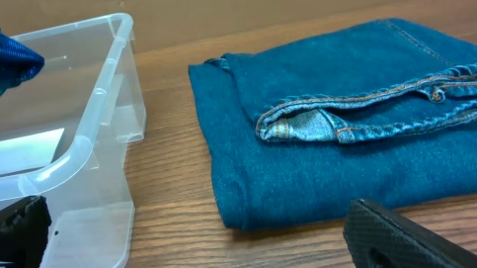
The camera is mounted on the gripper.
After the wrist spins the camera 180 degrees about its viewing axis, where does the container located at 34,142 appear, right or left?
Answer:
right
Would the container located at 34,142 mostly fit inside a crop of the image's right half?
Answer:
no
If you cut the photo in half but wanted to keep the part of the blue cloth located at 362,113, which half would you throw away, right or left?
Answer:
left
